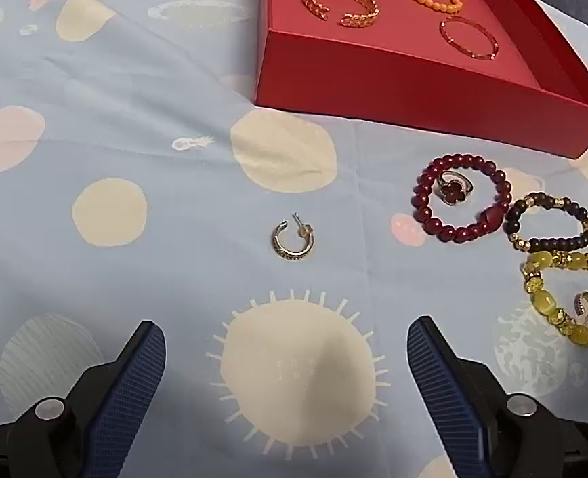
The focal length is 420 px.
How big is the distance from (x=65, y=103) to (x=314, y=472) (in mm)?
211

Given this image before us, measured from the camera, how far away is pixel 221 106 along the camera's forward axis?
0.672 feet

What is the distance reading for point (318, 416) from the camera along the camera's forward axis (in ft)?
0.481

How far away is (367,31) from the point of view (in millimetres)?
272

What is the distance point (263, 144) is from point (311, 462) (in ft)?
0.471

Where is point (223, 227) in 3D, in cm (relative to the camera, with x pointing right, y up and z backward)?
(-3.0, 0.5, -17.6)

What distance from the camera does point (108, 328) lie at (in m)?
0.145

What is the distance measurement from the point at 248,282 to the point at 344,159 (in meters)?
0.082

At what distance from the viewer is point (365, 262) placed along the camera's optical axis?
18.2 cm

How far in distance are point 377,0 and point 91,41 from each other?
22.8cm

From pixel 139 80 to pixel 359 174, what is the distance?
12.9 cm

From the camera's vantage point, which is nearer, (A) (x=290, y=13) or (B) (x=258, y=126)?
(B) (x=258, y=126)

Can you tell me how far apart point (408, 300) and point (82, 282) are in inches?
5.40

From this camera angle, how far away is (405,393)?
0.157 metres

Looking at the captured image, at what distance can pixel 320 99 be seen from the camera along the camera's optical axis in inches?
8.14

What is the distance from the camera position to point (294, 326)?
16.2cm

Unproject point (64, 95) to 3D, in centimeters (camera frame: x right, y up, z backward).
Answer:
(-12.5, 7.6, -19.2)

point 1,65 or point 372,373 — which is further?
point 1,65

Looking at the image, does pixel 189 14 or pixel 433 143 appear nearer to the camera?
pixel 433 143

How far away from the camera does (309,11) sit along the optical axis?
27.0cm

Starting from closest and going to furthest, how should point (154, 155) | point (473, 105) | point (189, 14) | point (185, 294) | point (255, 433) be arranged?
1. point (255, 433)
2. point (185, 294)
3. point (154, 155)
4. point (473, 105)
5. point (189, 14)

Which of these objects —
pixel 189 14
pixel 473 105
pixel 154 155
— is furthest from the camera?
pixel 189 14

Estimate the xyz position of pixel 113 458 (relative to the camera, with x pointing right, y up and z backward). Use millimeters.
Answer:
(-38, -48, -75)
